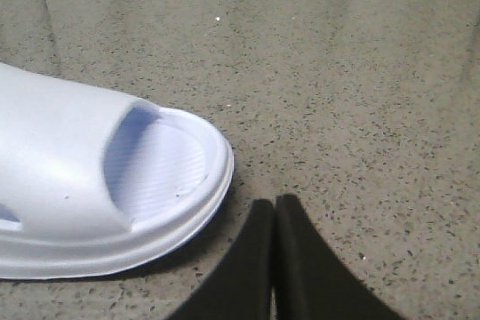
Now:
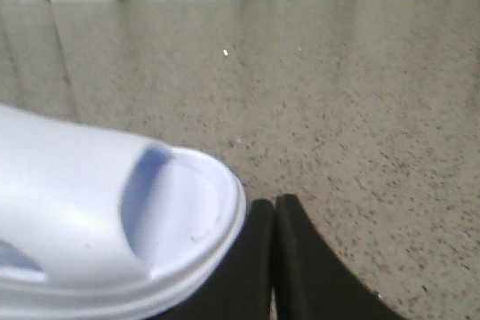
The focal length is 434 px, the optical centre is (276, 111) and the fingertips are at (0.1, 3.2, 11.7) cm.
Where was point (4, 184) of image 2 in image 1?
out of view
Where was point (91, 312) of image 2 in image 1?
[68, 263]
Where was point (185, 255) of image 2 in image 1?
[168, 211]
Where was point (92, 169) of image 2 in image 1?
[74, 124]
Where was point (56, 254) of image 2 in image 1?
[33, 205]
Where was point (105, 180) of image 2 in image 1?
[88, 136]
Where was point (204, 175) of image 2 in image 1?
[192, 136]
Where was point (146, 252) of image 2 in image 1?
[128, 207]
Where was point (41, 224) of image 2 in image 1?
[18, 175]
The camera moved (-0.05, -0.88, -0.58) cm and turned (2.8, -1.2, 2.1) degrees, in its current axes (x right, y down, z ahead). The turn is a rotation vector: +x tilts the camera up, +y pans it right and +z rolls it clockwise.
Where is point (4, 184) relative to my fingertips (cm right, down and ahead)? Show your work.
In image 1: out of view, so can't triangulate
Depth by eye ≈ 17.1 cm
Right of the camera = (x − centre x) × depth / focal length = (4 − 276) × 17.1 / 434 = -10.7 cm
Down from the camera = (y − centre y) × depth / focal length = (184 − 111) × 17.1 / 434 = 2.9 cm
Offset = (right, down, depth) − fingertips = (-10.7, 2.9, 17.1) − (0.1, 3.2, 11.7) = (-10.8, -0.3, 5.4) cm
Between the fingers? no
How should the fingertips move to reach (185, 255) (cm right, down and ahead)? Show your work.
In image 1: (168, 211)
Lens distortion: small
With the camera's turn undone = (168, 211) rotated by (-2.8, 1.2, -2.1) degrees = (180, 237)
Shift in y = 237 − 255 = -18 px
Pixels from centre = 237 − 111 = 126 px
Depth = (focal length × move down − pixels from centre × move ahead) / shift = (434 × (-0.88) − 126 × (-0.58)) / (-18) = (-381.92 − (-73.08)) / (-18) = -308.84 / (-18) = 17.2 cm
Right of the camera = (x − centre x) × depth / focal length = (185 − 276) × 17.2 / 434 = -3.6 cm
Down from the camera = (y − centre y) × depth / focal length = (255 − 111) × 17.2 / 434 = 5.7 cm
Offset = (right, down, depth) − fingertips = (-3.6, 5.7, 17.2) − (0.1, 3.2, 11.7) = (-3.7, 2.5, 5.5) cm
Between the fingers? no
